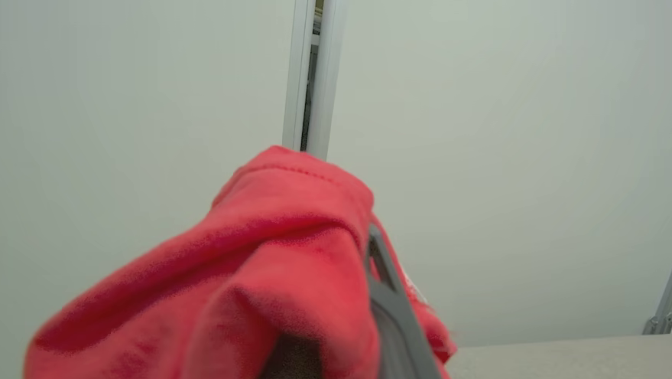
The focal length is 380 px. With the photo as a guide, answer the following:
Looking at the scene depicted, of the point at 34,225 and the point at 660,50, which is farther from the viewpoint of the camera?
the point at 660,50

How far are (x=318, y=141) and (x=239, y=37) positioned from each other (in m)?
0.193

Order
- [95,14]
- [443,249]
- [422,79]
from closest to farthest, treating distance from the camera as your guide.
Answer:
[95,14]
[422,79]
[443,249]

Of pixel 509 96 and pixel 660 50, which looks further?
pixel 660 50

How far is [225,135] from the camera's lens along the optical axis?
59.1 cm

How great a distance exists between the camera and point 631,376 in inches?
16.56

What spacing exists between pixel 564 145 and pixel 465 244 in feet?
1.022

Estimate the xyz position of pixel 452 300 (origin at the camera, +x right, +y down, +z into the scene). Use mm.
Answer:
(261, 249, 814)

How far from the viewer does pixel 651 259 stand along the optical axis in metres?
1.015

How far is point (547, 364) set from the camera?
1.432 ft

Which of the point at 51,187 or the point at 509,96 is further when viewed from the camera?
the point at 509,96

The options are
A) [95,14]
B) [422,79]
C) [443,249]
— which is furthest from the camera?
[443,249]

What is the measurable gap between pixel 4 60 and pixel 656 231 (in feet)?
4.728

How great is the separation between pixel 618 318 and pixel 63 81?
4.634 ft

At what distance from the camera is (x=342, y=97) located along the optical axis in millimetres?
632

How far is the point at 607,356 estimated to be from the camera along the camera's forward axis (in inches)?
18.06

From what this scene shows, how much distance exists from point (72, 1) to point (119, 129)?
0.166 m

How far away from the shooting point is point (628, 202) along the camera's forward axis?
91.5cm

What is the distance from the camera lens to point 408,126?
0.680m

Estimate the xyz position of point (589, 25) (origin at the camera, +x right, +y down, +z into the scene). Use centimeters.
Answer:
(51.1, -33.1, 74.0)

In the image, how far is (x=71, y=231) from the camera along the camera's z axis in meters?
0.551

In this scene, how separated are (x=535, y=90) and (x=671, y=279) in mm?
833

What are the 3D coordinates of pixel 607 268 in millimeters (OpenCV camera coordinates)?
(735, 212, 958)
